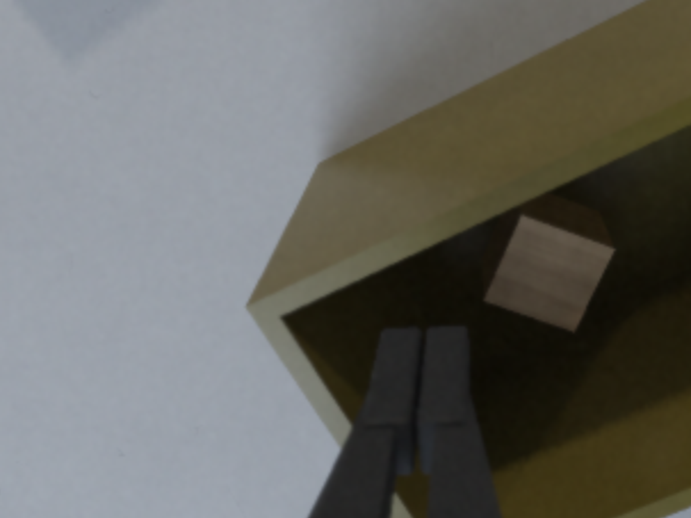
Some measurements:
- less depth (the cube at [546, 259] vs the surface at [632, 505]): The surface at [632, 505]
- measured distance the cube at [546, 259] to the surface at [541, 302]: 1.3 centimeters
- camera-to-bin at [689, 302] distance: 22.2 centimeters
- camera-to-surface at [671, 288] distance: 23.2 centimeters
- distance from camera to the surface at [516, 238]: 21.1 centimeters
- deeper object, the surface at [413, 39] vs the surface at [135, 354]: The surface at [135, 354]
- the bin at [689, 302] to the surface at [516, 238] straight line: 5.5 centimeters
